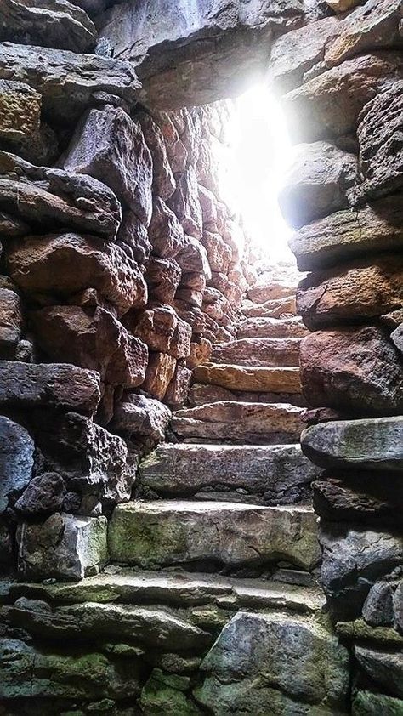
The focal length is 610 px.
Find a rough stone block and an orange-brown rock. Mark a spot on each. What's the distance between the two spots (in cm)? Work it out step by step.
Rough stone block: pixel (62, 548), depth ≈ 161.7 cm
Orange-brown rock: pixel (77, 269), depth ≈ 176.9 cm
Difference across the image ≈ 76.3 cm
Depth difference = 176.9 − 161.7 = 15.2 cm
Straight-line distance = √(difference across the image² + depth difference²) = √(76.3² + 15.2²) = 77.8 cm
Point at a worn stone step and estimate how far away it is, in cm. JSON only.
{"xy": [175, 592], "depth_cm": 158.9}
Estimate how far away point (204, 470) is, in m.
1.998
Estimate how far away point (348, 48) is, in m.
1.620
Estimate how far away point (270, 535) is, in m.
1.706
